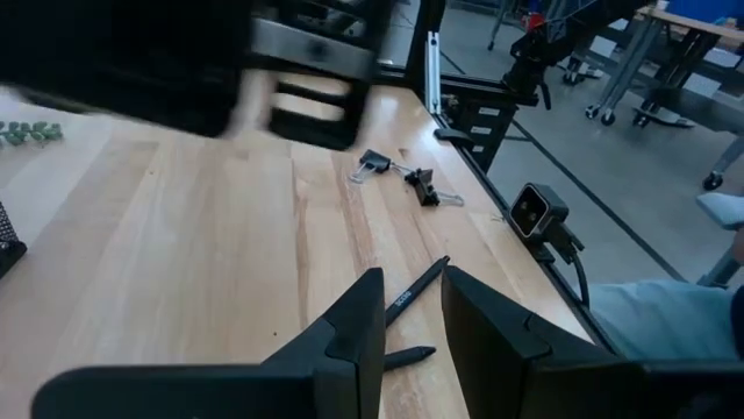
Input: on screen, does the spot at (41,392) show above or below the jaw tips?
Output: Below
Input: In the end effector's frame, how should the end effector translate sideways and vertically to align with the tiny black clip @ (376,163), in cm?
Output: left 1.0 / down 4.2
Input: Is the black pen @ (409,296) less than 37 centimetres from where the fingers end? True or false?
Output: True
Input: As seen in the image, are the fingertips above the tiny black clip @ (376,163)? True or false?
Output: False
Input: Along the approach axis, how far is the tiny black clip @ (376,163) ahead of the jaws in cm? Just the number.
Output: 34.4
